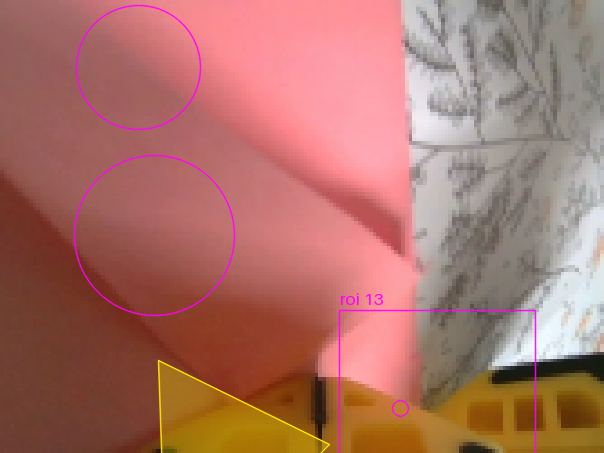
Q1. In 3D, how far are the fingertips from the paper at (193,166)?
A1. 5.6 cm.

